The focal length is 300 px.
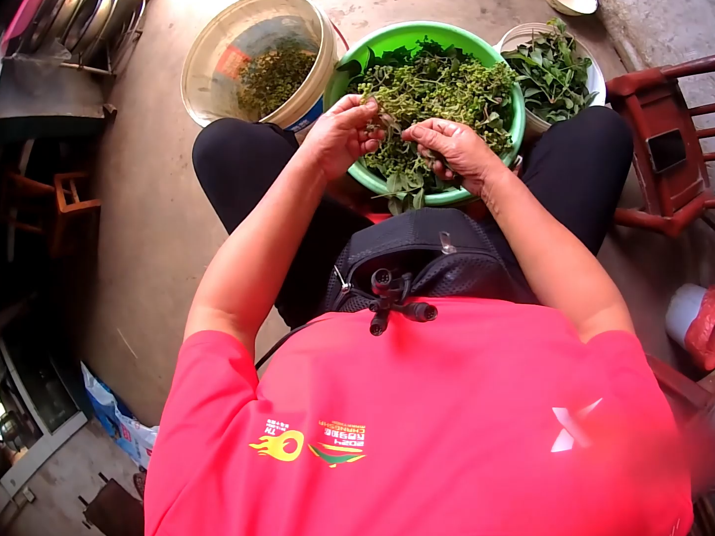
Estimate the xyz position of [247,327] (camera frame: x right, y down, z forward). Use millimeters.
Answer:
(-117, 62, 301)

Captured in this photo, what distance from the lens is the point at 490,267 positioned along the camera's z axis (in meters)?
0.260

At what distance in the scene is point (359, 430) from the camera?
169 millimetres

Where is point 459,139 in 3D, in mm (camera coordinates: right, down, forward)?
(121, -157, 330)

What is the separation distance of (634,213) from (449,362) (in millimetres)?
732

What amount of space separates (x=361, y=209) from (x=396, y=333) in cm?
57.5

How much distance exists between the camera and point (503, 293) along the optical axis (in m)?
0.264

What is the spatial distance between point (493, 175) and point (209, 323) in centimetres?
36.0

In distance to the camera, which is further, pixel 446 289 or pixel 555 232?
pixel 555 232

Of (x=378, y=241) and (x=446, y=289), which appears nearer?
(x=446, y=289)

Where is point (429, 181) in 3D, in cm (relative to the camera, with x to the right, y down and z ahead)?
(12.3, -15.1, 50.2)

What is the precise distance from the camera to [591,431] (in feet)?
0.430

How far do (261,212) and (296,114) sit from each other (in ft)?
0.797

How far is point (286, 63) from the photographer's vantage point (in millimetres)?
601

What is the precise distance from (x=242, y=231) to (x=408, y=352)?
219 millimetres

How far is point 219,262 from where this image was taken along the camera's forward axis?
307 millimetres

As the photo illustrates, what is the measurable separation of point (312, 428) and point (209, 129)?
402 mm

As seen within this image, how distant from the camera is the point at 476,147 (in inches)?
12.89

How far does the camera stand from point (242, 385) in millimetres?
219

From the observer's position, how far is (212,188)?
36.8cm
